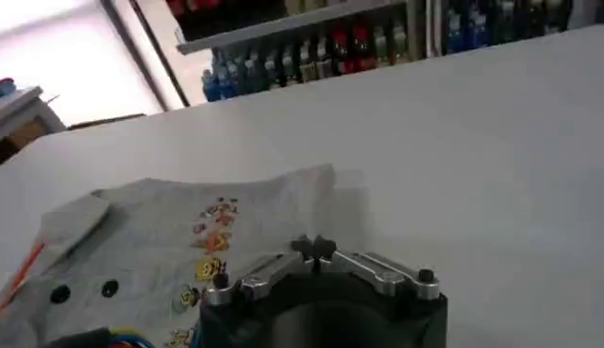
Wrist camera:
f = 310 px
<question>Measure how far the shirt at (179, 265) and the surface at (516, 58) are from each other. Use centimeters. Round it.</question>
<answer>It comes to 44 centimeters.</answer>
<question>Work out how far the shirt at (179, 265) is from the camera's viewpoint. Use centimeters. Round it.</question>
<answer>25 centimeters, roughly.</answer>
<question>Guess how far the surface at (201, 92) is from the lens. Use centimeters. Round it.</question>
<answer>Close to 208 centimeters.</answer>
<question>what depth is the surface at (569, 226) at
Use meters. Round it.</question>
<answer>It's roughly 0.21 meters from the lens.</answer>
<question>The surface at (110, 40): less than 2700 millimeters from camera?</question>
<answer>Yep</answer>
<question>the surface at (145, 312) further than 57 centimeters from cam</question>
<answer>Nope</answer>
